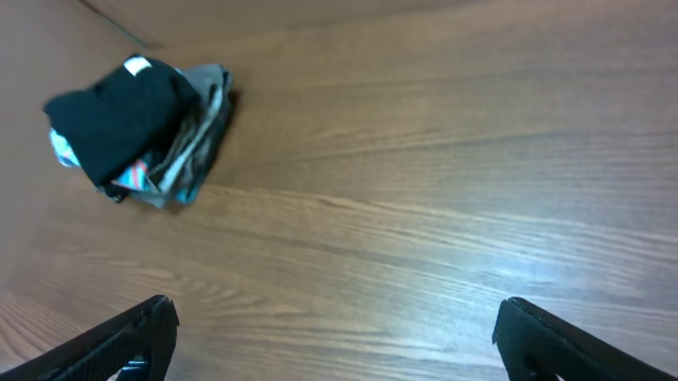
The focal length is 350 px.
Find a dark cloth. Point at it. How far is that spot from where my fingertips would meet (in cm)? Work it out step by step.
Where the fingertips would meet: at (335, 315), depth ≈ 9.5 cm
Dark cloth: at (117, 120), depth ≈ 53.7 cm
Ahead = object depth - fingertip depth = 53.7 - 9.5 = 44.2 cm
Right of the fingertips ≈ -34.4 cm
Down from the fingertips ≈ -14.4 cm
Distance = √(ahead² + right² + down²) = √(44.2² + (-34.4)² + (-14.4)²) = 57.8 cm
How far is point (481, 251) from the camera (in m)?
0.408
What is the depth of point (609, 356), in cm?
6.1
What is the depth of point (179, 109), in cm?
54.1
